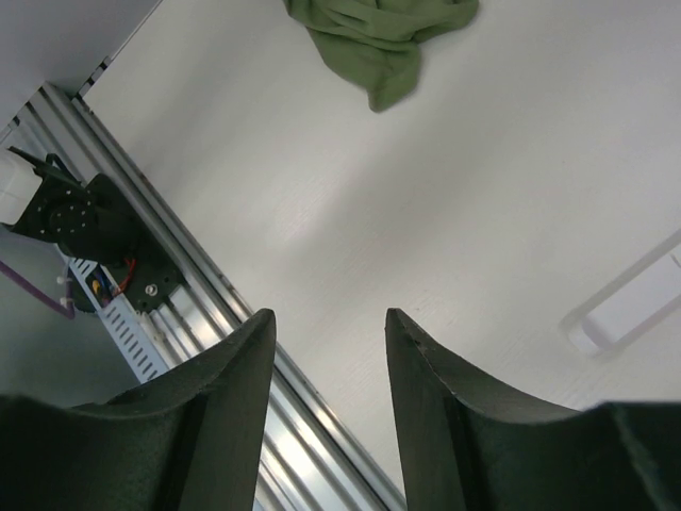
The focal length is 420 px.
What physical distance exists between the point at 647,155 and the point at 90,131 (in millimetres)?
651

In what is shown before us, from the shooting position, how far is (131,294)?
1.600ft

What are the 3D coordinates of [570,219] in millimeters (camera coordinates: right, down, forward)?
(201, -34, 361)

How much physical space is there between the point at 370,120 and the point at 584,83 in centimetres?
20.1

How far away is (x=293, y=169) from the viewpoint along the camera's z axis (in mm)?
457

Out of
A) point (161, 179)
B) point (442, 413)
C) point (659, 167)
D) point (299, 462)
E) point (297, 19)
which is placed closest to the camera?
point (442, 413)

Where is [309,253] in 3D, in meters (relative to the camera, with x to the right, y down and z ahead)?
(-0.033, -0.005, 0.435)

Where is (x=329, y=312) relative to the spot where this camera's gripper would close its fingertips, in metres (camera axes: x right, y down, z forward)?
(-0.007, 0.033, 0.270)

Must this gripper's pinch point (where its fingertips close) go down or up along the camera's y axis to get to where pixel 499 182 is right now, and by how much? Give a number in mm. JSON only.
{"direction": "up", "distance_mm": 91}

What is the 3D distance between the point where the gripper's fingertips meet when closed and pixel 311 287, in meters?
0.28

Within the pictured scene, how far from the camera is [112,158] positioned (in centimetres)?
54.9

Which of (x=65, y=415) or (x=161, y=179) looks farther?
(x=161, y=179)

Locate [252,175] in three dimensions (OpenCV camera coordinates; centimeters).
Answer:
(-9.9, -9.5, 47.3)

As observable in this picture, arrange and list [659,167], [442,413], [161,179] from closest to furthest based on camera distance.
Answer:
1. [442,413]
2. [659,167]
3. [161,179]

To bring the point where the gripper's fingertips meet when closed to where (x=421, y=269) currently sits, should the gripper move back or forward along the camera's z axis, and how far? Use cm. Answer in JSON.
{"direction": "forward", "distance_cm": 24.7}

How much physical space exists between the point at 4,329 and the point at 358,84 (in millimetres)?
566

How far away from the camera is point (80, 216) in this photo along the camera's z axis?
412mm

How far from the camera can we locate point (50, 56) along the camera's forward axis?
1.910 feet

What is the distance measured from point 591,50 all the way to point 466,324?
275mm

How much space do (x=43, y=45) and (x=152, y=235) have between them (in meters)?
0.33

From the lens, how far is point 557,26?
0.39 m

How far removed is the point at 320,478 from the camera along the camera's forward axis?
0.40 meters

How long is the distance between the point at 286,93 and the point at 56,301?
399 mm

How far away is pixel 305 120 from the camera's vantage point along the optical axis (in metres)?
0.46

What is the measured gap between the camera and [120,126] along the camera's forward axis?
0.55 meters

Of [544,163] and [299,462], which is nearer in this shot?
[544,163]

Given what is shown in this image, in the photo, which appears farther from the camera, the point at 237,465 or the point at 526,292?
the point at 526,292
